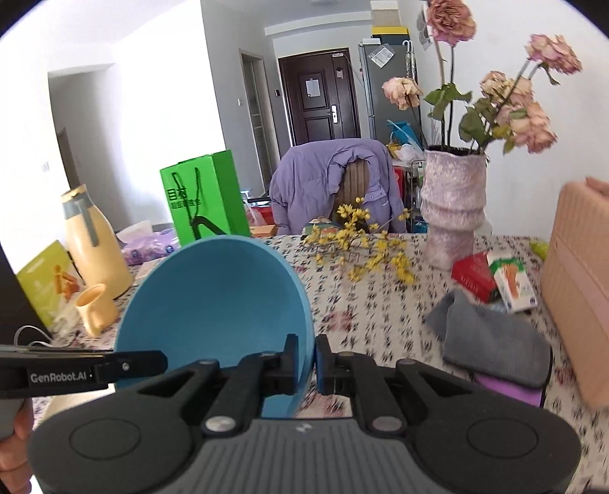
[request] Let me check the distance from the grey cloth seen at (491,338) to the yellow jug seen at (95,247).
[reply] 807 millimeters
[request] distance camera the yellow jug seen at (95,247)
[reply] 551 millimeters
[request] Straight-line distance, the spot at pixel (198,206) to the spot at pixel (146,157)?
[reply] 2968 millimeters
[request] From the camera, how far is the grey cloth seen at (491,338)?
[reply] 303 millimeters
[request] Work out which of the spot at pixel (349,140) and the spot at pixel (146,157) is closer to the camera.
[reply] the spot at pixel (349,140)
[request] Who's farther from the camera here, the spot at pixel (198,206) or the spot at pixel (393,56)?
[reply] the spot at pixel (393,56)
